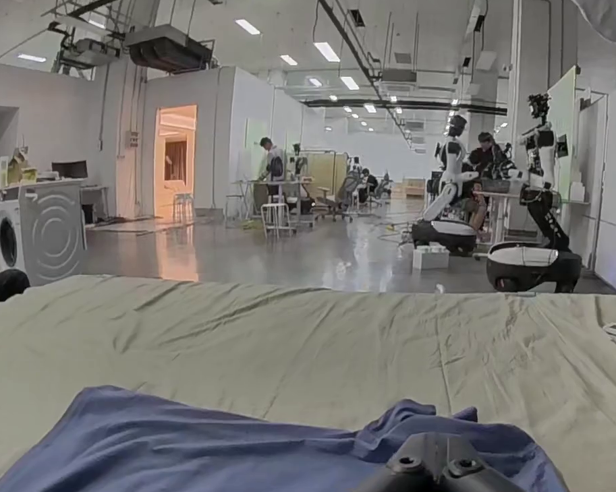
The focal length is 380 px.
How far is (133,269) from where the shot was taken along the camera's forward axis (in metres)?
3.972

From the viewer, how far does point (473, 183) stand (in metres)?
3.810

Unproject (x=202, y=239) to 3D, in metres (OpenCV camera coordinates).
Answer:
(-1.527, -0.104, 5.501)

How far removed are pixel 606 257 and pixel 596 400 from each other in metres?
2.929

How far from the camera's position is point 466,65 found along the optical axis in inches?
262.42

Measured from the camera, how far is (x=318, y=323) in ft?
2.712

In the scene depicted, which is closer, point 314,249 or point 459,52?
point 314,249

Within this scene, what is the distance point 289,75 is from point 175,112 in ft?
8.083

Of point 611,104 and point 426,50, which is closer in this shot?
point 611,104

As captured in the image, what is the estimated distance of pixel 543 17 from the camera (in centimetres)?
462.8

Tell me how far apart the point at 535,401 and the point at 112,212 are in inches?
309.26

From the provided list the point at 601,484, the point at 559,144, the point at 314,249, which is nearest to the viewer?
the point at 601,484

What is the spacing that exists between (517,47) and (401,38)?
9.466 feet

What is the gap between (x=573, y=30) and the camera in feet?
14.818

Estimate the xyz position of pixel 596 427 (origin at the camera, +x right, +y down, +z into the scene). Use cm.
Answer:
(35.8, 24.1, 35.4)

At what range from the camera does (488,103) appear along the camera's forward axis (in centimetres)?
650.6

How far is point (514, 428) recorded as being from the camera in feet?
1.175

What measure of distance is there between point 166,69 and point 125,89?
89.2cm

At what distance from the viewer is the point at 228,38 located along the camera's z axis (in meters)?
7.201

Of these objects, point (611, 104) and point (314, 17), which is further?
point (314, 17)

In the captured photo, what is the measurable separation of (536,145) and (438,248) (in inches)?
56.46

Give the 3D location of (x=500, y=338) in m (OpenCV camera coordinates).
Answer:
(0.377, 0.187, 0.678)

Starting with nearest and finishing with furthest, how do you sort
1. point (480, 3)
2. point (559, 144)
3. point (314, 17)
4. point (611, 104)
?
point (559, 144), point (611, 104), point (480, 3), point (314, 17)
